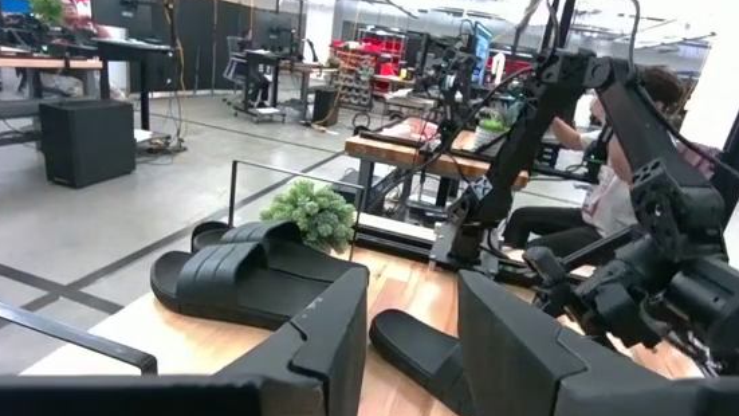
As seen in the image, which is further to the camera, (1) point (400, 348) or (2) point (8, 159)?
(2) point (8, 159)

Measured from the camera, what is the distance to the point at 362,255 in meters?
0.84

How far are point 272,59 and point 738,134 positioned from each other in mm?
5240

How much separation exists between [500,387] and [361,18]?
5.59 m

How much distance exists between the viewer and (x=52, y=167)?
3.12 metres

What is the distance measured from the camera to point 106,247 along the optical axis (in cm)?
240.5

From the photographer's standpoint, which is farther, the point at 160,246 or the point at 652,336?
the point at 160,246

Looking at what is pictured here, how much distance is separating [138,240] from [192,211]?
52.9 centimetres

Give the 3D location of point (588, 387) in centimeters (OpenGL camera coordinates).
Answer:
(2.8, -2.3, -5.4)

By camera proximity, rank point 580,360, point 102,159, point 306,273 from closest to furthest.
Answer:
point 580,360
point 306,273
point 102,159

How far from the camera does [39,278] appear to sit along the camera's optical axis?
2.06 metres

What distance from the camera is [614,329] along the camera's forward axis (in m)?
0.45

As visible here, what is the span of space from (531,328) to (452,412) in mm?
467

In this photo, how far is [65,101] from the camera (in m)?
3.13

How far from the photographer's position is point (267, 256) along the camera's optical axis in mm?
606

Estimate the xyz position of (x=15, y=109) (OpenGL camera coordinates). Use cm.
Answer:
(-241.9, 67.2, -300.5)

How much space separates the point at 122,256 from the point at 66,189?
3.807 feet

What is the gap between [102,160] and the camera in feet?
10.66

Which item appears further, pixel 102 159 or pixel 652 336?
pixel 102 159

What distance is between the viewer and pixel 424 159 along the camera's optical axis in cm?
179.3

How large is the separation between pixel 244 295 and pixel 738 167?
74.3cm

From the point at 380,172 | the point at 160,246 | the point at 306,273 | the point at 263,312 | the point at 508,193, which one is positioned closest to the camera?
the point at 263,312

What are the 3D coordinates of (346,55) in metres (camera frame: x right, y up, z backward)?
(-0.271, 1.814, -5.218)
